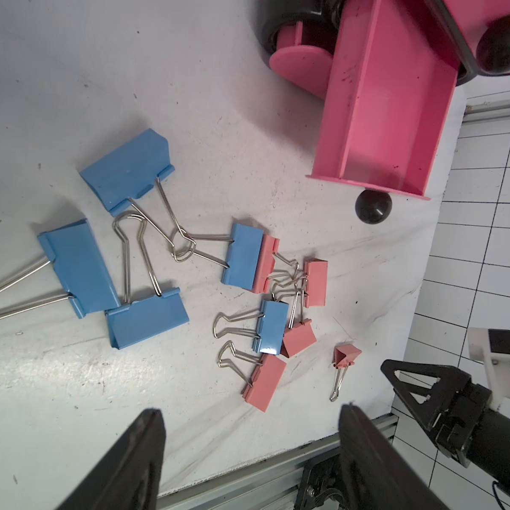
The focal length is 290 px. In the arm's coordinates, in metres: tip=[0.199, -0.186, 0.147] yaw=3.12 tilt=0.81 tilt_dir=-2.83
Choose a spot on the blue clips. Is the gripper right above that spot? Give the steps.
Blue clips: at (82, 268)
Going straight down, the gripper lands at: (110, 312)
Error right in the picture ≈ -0.011 m
Error up in the picture ≈ 0.027 m
Picture right, in the arm's axes = (cos(yaw), sin(yaw)) = (cos(3.12), sin(3.12)) = (-1.000, 0.022)
Picture up, in the arm's axes = (-sin(yaw), cos(yaw)) = (-0.022, -1.000)
Move = error right × picture right + error up × picture up = -0.011 × (-1.000, 0.022) + 0.027 × (-0.022, -1.000) = (0.010, -0.027) m
New position = tip + move = (0.199, -0.186) + (0.010, -0.027) = (0.209, -0.213) m
Length of the move = √(0.010² + (-0.027)²) = 0.029 m
Lined up (within 0.02 m)? 0.029 ≥ 0.02, so no
